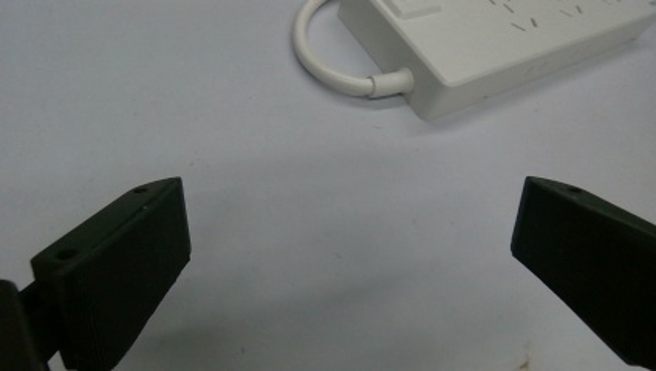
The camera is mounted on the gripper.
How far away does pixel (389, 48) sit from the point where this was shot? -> about 0.167 metres
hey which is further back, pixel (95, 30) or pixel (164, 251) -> pixel (95, 30)
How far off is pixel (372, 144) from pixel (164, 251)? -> about 0.100 metres
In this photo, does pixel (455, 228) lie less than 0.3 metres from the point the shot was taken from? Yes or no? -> yes
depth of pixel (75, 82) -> about 0.139 metres
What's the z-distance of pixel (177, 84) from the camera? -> about 0.148 metres
